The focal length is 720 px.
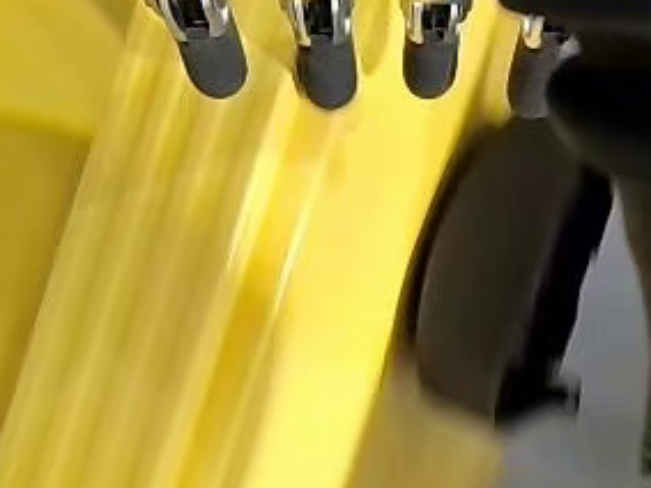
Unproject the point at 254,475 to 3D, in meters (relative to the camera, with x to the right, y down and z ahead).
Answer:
(-0.019, 0.063, 0.195)

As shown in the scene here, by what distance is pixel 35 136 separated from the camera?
0.161m

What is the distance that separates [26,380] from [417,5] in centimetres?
11.5

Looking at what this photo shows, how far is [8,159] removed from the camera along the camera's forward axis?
159 millimetres

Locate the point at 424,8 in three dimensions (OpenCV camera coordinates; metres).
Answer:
(0.021, -0.050, 0.151)

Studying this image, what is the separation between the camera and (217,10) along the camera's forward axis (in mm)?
141

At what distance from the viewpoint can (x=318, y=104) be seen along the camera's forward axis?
183mm

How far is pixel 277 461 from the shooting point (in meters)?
0.206

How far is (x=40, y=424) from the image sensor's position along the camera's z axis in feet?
0.513

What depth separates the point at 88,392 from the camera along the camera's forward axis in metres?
0.149

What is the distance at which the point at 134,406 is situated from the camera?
0.149 m

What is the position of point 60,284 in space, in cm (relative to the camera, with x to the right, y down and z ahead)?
(-5.1, 0.8, 14.4)

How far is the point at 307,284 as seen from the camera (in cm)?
18.5
